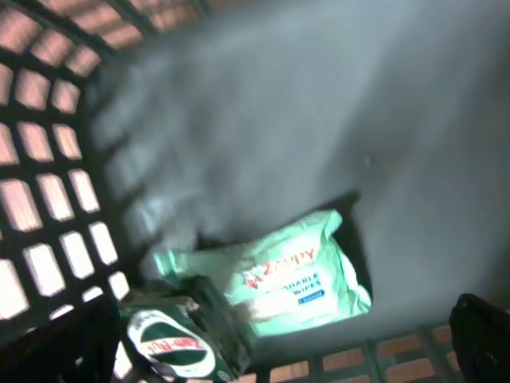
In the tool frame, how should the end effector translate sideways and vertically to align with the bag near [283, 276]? Right: 0.2 centimeters, down: 6.2 centimeters
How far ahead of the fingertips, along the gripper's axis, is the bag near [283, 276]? 9.0 centimeters
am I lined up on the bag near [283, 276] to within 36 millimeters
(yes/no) No
